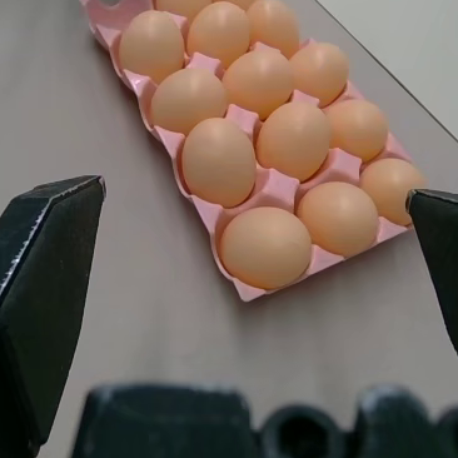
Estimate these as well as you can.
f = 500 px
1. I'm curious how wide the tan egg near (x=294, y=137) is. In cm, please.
3.8
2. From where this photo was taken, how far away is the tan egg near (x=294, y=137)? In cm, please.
26.5
